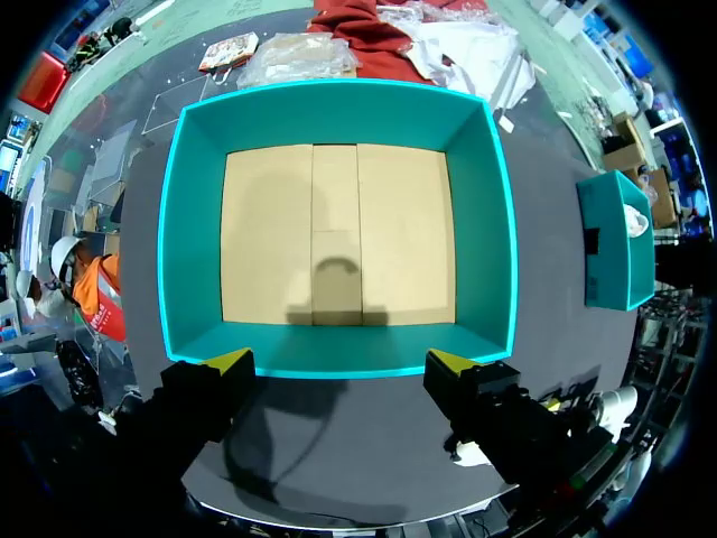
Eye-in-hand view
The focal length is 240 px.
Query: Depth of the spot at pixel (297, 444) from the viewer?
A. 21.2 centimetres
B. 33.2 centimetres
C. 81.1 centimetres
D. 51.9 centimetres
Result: B.
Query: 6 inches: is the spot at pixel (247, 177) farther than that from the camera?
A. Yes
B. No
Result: A.
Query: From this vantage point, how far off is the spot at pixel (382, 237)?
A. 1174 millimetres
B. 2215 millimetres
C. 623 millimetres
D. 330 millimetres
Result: D.
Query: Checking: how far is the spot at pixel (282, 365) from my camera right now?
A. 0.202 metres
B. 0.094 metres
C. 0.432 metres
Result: A.
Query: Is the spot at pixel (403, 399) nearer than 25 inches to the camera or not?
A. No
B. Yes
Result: B.
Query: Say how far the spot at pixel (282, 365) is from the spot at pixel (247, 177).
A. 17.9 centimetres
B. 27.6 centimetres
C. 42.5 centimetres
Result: B.
